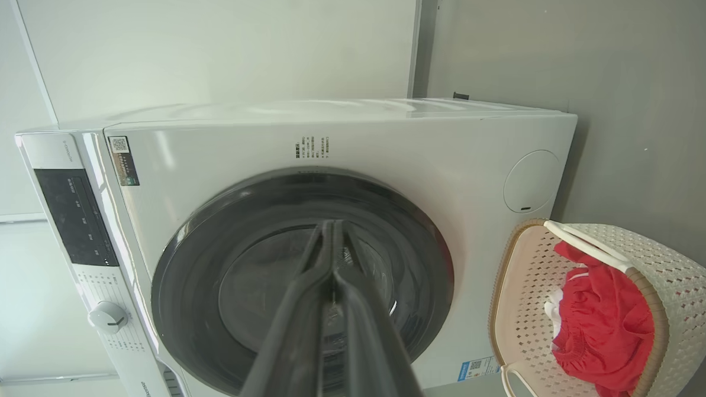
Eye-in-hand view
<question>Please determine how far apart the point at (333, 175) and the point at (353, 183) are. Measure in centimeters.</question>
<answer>3.1</answer>
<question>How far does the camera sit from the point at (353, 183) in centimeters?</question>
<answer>41.4</answer>
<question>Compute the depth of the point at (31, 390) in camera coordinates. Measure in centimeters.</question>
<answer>106.6</answer>
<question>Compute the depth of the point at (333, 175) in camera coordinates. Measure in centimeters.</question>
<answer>40.7</answer>
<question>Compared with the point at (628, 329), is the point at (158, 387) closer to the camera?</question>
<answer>No.</answer>
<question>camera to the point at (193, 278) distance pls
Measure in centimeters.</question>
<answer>42.4</answer>
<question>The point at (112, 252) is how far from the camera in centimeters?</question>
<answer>44.4</answer>
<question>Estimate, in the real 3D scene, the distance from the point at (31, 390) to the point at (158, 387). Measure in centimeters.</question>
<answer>118.7</answer>
